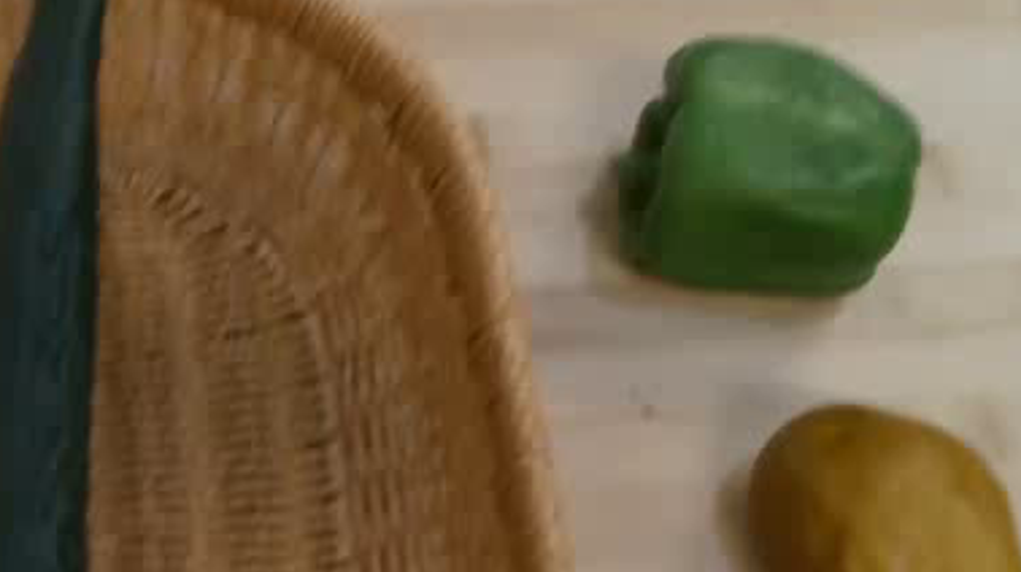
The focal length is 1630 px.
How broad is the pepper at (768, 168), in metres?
0.090 metres
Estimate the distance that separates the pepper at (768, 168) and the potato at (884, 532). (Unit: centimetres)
11.4 centimetres
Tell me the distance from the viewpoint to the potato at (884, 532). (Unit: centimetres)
44.6 centimetres
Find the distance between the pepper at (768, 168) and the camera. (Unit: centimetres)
48.5 centimetres
